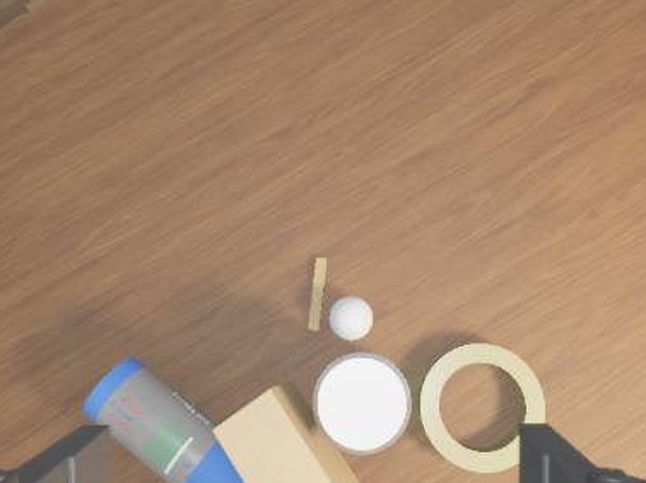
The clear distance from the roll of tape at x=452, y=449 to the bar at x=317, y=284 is 106 millimeters.
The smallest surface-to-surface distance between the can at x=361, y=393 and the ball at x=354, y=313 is 11 millimeters.
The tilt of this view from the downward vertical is 11 deg.
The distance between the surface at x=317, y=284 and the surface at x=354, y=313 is 57 millimeters.
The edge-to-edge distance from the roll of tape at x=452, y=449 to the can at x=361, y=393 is 14 millimeters.
